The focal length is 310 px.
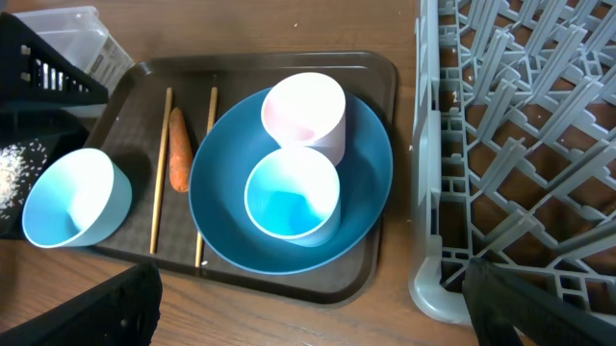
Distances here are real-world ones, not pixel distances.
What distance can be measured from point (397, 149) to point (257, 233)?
172mm

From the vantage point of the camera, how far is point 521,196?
0.909ft

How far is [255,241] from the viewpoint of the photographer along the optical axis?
31.6cm

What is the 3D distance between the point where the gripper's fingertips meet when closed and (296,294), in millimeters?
212

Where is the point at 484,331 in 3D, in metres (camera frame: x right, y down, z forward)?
(0.050, 0.044, 0.085)

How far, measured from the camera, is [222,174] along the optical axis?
343 mm

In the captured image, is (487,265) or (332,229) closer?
(487,265)

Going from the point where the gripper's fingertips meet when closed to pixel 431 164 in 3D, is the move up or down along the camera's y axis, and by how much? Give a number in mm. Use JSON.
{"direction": "up", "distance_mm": 39}

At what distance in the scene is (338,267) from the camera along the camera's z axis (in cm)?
29.2

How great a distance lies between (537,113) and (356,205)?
0.20 m

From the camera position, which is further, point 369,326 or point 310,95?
point 310,95

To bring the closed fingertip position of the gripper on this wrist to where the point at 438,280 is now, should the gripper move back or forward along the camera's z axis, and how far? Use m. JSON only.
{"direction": "forward", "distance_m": 0.132}

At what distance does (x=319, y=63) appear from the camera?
0.41 metres

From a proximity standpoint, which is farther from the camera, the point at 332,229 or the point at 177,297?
the point at 177,297

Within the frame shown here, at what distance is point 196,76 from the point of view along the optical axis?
455 mm

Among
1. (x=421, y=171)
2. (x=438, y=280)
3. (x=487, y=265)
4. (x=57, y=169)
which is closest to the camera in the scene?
(x=487, y=265)

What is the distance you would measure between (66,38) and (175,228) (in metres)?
0.39

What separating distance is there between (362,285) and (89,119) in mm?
458

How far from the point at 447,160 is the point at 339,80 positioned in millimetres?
167

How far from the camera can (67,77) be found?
244 mm

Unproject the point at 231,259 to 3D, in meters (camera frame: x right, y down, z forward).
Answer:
(-0.065, 0.077, 0.275)

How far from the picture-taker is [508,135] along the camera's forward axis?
299 mm

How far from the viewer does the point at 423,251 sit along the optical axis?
0.664 ft

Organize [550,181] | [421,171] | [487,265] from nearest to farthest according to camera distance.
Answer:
[487,265] < [421,171] < [550,181]

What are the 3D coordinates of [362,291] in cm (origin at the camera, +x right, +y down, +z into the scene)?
(5.0, 10.6, 27.4)

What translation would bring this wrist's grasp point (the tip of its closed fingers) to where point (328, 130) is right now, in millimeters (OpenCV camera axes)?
(19, -69, 162)

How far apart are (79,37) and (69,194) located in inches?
10.19
